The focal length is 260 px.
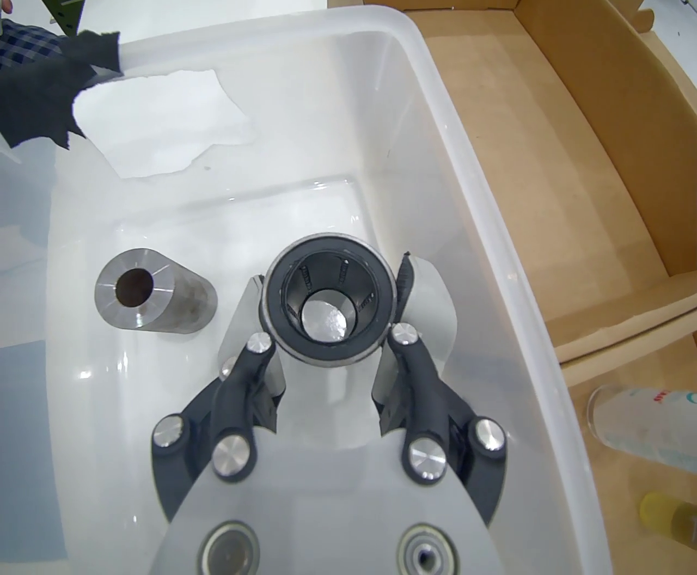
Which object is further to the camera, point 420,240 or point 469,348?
point 420,240

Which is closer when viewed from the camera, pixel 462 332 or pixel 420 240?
pixel 462 332

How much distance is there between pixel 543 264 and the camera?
0.176 metres

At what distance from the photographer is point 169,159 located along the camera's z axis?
137 millimetres

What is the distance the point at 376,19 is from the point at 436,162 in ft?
0.211

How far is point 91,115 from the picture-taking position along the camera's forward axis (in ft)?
0.339

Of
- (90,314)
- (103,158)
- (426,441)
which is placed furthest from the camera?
(90,314)

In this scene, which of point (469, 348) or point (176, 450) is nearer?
point (176, 450)

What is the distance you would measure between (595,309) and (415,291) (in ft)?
0.548

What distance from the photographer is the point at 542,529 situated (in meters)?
0.070

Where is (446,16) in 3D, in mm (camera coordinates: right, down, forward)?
(109, -260, 238)

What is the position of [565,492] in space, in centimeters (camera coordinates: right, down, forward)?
(6.0, 5.6, 6.1)

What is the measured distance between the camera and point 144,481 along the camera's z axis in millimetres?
139

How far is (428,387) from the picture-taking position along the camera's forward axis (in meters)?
0.073

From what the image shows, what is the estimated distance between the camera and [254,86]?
11.2 centimetres

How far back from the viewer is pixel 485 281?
3.17 inches

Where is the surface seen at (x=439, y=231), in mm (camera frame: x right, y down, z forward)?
(40, -18, 103)

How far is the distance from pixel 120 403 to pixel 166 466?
0.126 meters

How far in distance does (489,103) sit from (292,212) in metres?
0.196

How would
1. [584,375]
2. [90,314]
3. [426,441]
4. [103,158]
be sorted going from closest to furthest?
1. [426,441]
2. [584,375]
3. [103,158]
4. [90,314]

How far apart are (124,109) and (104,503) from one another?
0.680 ft

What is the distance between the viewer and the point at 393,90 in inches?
4.37

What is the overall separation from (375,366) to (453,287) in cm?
8.2
